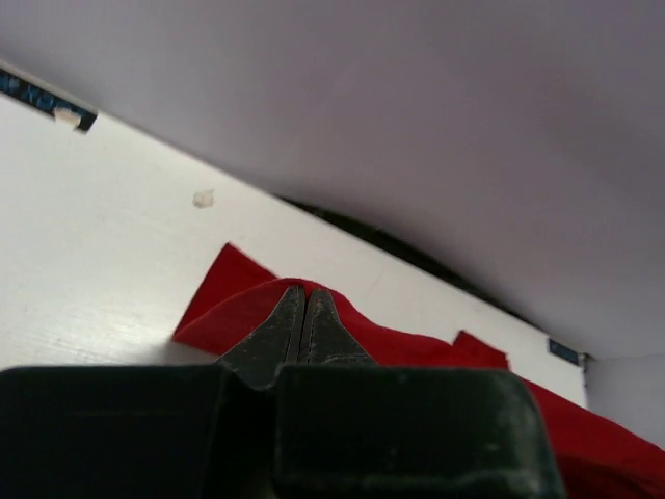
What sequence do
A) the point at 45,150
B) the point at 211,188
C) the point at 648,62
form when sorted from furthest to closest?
the point at 211,188, the point at 45,150, the point at 648,62

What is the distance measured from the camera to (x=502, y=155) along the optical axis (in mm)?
477

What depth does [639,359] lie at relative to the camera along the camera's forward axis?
2.701 ft

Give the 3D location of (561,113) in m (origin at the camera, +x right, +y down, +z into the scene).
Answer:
(0.242, -0.142, 0.412)

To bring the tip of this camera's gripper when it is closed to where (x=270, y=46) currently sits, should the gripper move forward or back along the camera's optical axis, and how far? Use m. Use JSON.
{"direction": "forward", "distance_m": 0.252}

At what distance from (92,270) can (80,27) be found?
24.9 cm

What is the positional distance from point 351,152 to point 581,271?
0.42 meters

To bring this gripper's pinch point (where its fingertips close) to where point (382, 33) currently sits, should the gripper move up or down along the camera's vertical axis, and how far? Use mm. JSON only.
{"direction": "up", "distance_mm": 219}

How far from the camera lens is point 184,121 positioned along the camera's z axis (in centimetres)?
50.4

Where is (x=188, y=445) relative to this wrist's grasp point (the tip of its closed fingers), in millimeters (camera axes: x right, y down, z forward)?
(-6, -1, -115)

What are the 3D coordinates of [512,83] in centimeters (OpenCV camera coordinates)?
(18.3, -16.5, 39.4)

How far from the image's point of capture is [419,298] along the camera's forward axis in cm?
67.0

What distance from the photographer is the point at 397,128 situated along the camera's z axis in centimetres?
47.5

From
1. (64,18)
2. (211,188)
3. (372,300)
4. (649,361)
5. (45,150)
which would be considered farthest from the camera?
(649,361)

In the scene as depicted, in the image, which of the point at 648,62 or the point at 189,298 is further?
the point at 189,298

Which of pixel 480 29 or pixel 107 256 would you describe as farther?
pixel 107 256

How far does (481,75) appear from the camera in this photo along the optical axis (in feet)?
1.29

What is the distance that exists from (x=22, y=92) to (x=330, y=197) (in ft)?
1.31

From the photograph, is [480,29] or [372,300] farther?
[372,300]

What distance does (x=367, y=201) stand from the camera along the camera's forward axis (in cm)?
61.1

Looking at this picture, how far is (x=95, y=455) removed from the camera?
1.19 inches

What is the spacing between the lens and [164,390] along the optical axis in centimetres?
3.3

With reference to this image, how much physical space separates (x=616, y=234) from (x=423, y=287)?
281 mm

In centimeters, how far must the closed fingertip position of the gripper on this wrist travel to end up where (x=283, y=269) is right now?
41.2

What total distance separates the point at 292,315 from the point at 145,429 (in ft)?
0.27

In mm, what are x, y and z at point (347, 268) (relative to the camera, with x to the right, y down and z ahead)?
(34, 23, 614)

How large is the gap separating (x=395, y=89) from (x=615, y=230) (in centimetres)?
36.3
